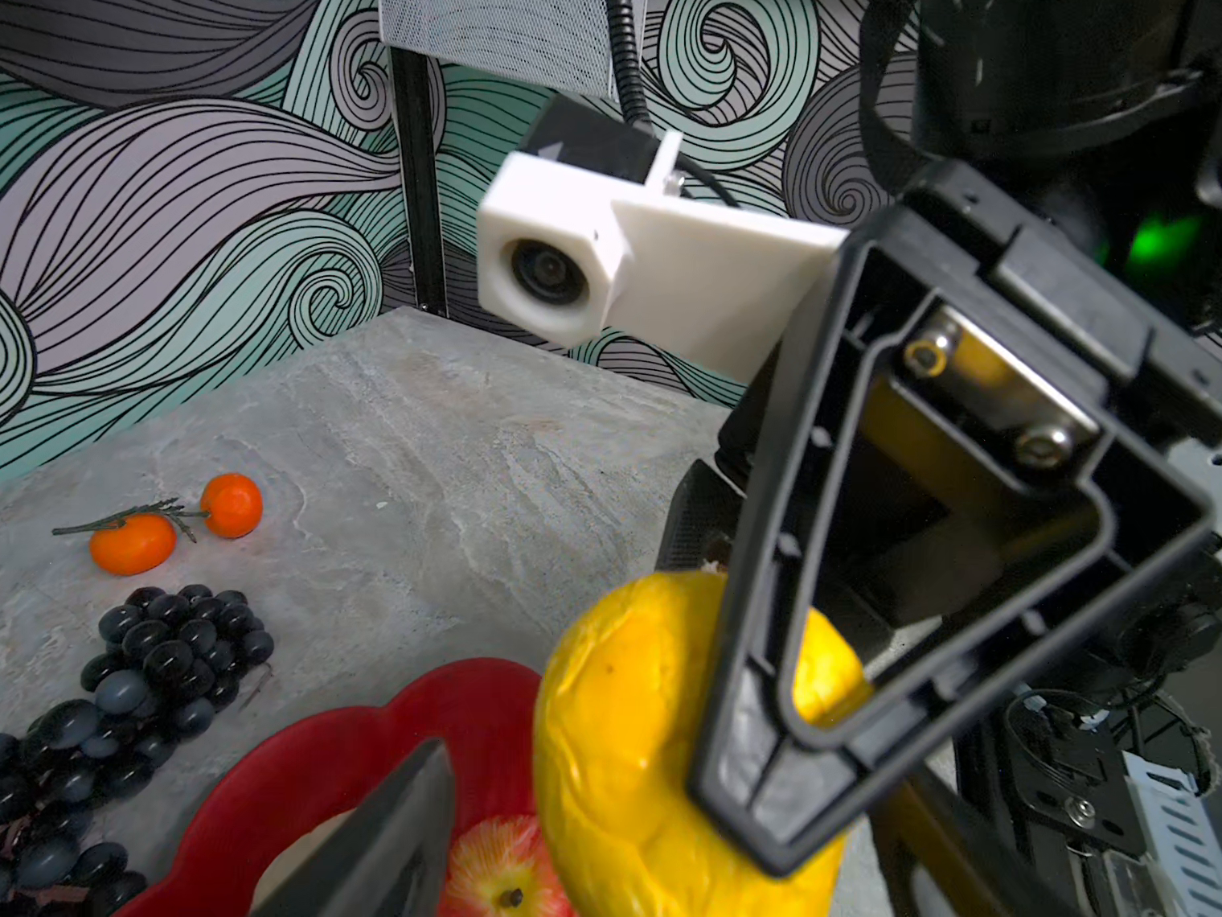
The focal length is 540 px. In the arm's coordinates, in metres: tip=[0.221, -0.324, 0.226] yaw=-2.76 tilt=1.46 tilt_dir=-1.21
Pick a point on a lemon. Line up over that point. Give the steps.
Lemon: pixel (641, 854)
Where the gripper would land: (661, 750)
Error right in the image ≈ -0.004 m
Error up in the image ≈ -0.022 m
Image right, in the arm's axes = (cos(yaw), sin(yaw)) = (cos(-2.76), sin(-2.76)) = (-0.928, -0.372)
Image up, in the arm's axes = (-sin(yaw), cos(yaw)) = (0.372, -0.928)
Move = error right * image right + error up * image up = -0.004 * (-0.928, -0.372) + (-0.022) * (0.372, -0.928) = (-0.004, 0.022) m
Goal = tip + move = (0.221, -0.324) + (-0.004, 0.022) = (0.217, -0.302) m
Distance to move = sqrt((-0.004)^2 + 0.022^2) = 0.022 m
Already lined up (within 0.02 m)? 0.022 >= 0.02, so no
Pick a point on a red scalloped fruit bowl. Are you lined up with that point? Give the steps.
Red scalloped fruit bowl: pixel (325, 761)
Where the gripper would land: (661, 750)
Error right in the image ≈ -0.142 m
Error up in the image ≈ 0.087 m (measured in the arm's xy plane; from this camera angle, the point appears below the landing spot)
Image right, in the arm's axes = (cos(yaw), sin(yaw)) = (cos(-2.76), sin(-2.76)) = (-0.928, -0.372)
Image up, in the arm's axes = (-sin(yaw), cos(yaw)) = (0.372, -0.928)
Move = error right * image right + error up * image up = -0.142 * (-0.928, -0.372) + 0.087 * (0.372, -0.928) = (0.164, -0.028) m
Goal = tip + move = (0.221, -0.324) + (0.164, -0.028) = (0.385, -0.352) m
Distance to move = sqrt(0.164^2 + (-0.028)^2) = 0.166 m
Lined up (within 0.02 m)? 0.166 >= 0.02, so no
